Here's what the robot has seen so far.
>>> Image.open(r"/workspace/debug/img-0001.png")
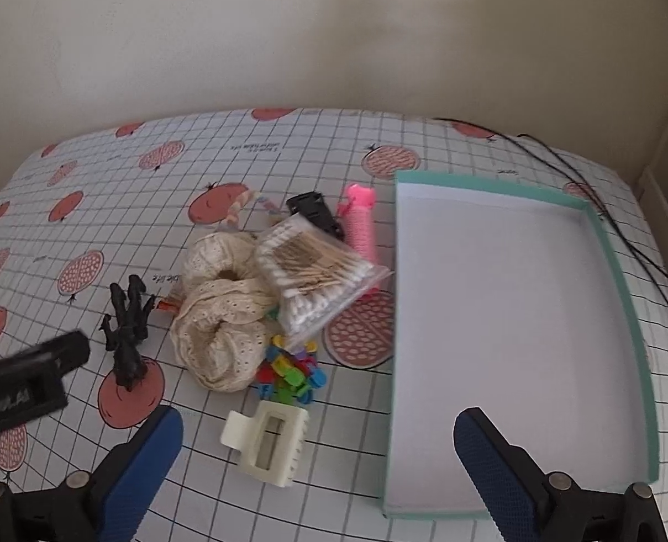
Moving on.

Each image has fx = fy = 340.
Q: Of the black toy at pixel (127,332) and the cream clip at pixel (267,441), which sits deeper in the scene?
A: The black toy is farther.
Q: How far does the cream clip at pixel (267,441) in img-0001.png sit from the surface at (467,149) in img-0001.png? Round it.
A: ~15 in
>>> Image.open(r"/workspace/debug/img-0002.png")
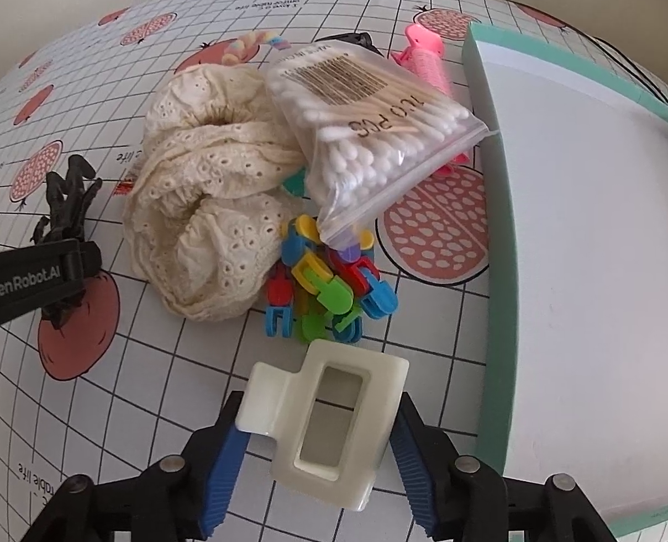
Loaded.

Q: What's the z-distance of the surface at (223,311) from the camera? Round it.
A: Around 5 in.
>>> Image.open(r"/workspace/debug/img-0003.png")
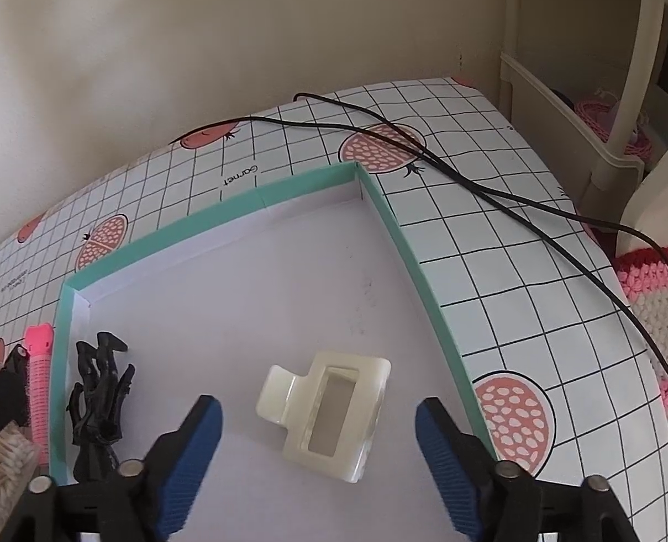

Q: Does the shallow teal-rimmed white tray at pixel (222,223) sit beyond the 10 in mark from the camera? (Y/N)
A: N
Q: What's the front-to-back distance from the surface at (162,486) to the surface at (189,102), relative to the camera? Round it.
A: 11 in farther.
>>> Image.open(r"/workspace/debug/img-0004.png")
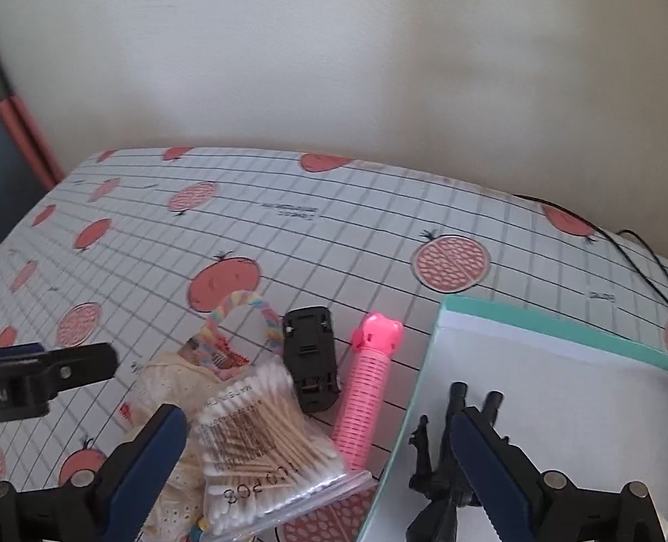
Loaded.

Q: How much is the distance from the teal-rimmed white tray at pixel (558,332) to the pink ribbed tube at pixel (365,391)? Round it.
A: It comes to 5 in.
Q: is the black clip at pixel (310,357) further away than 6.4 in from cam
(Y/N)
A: Y
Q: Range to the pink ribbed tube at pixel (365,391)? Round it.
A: About 7 in from the camera.
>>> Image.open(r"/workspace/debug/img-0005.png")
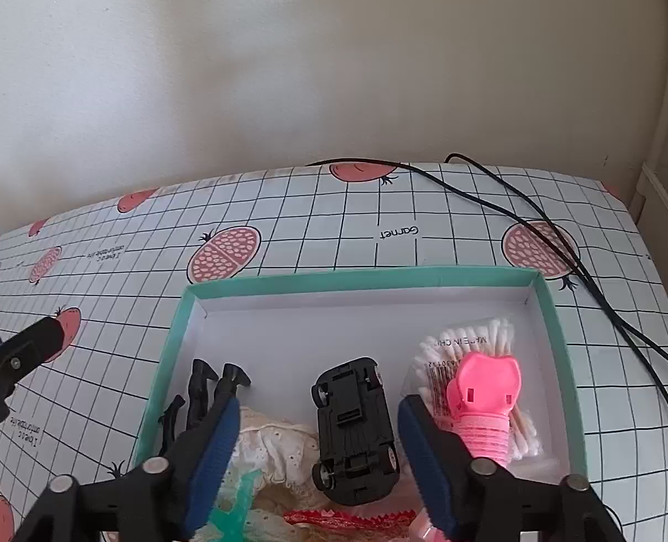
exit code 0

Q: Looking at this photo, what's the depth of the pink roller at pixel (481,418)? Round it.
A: About 4 in from the camera.
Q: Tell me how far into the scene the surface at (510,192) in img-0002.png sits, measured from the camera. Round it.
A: The surface at (510,192) in img-0002.png sits about 5 in away.
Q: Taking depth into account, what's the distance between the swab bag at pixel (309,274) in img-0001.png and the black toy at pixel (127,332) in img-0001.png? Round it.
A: Somewhere around 6 in.
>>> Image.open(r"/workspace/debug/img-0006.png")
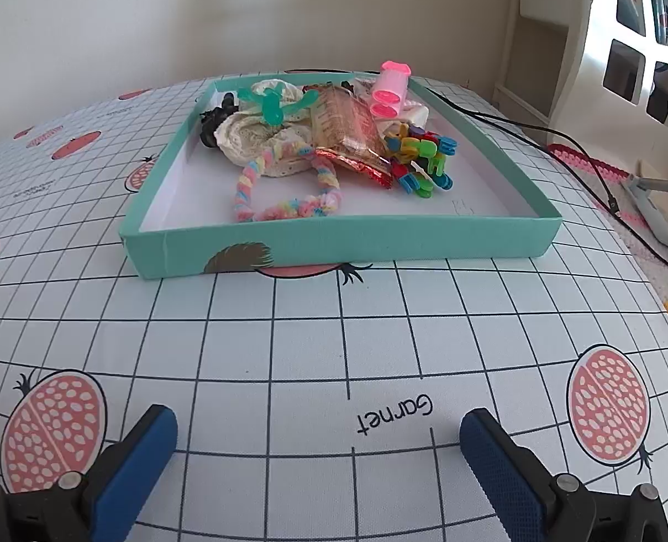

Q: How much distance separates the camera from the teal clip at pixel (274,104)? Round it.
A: 9 in.
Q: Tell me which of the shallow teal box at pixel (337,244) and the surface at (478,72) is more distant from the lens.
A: It would be the surface at (478,72).
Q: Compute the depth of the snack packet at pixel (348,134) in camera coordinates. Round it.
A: It's roughly 8 in from the lens.
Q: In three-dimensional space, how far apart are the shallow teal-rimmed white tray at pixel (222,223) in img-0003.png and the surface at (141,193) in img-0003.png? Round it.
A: 6 in or so.
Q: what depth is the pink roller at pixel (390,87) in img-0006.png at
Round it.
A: It's 9 in away.
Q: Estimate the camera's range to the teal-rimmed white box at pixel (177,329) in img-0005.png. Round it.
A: Roughly 8 in.
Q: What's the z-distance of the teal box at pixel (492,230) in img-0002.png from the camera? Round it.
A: 5 in or so.
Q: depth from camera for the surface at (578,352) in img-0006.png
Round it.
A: Roughly 5 in from the viewpoint.
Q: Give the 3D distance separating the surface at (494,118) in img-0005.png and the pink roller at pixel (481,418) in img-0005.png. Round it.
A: Around 13 in, point to point.
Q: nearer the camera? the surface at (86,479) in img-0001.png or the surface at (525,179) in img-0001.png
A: The surface at (86,479) in img-0001.png is closer.
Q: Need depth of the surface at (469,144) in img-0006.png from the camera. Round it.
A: 10 in.
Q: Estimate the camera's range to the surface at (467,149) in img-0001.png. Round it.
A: I'd estimate 15 in.
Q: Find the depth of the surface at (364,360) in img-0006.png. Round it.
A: 5 in, roughly.
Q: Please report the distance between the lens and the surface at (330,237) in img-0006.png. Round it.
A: It's roughly 6 in from the lens.
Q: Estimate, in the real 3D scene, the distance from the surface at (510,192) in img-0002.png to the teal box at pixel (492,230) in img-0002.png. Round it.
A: It comes to 1 in.
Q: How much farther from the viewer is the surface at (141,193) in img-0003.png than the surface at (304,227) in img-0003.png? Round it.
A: Around 3 in, I think.
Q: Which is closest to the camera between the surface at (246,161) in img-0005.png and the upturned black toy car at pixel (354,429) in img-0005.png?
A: The upturned black toy car at pixel (354,429) in img-0005.png is closer to the camera.
